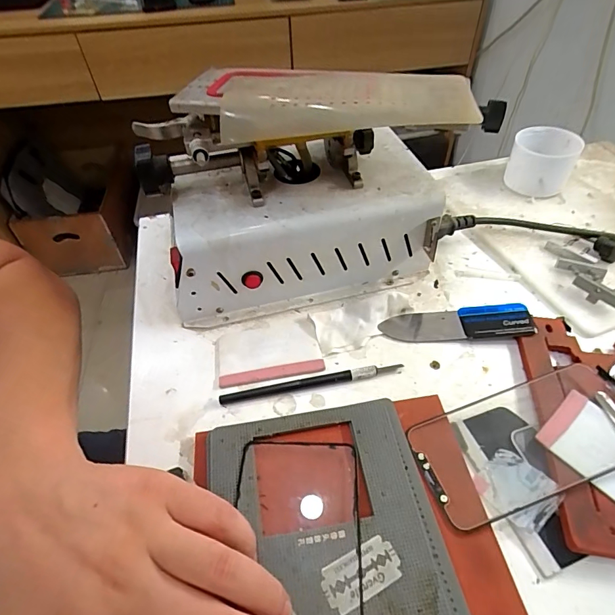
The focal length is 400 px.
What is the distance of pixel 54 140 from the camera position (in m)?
1.474

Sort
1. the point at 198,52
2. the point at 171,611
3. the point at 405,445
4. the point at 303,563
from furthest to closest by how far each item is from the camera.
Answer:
1. the point at 198,52
2. the point at 405,445
3. the point at 303,563
4. the point at 171,611

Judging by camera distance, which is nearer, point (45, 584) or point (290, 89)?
point (45, 584)

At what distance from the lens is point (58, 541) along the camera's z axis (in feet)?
0.580

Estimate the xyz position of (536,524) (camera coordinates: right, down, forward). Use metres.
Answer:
(0.130, 0.123, 0.227)

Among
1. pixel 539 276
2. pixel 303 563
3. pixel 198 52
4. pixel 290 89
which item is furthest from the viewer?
pixel 198 52

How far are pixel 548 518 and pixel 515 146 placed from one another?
0.366m

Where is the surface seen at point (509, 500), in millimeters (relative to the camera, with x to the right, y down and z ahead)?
(120, 114, 237)

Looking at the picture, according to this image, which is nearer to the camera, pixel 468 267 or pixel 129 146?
pixel 468 267

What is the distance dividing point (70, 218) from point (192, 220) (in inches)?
50.51

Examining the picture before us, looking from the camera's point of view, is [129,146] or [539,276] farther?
[129,146]

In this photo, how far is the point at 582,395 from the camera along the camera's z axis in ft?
0.881

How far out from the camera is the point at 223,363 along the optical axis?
315 mm

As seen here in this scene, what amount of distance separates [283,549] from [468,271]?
278 mm

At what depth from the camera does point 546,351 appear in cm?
30.6

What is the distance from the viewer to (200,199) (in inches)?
12.65

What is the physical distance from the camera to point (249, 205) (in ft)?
1.033

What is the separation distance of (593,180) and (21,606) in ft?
1.947

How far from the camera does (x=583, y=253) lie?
361mm

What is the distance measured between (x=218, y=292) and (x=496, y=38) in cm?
87.3

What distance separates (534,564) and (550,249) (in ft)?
0.876

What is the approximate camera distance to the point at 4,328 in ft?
0.911

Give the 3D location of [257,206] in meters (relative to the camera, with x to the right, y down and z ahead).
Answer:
(-0.039, -0.078, 0.311)
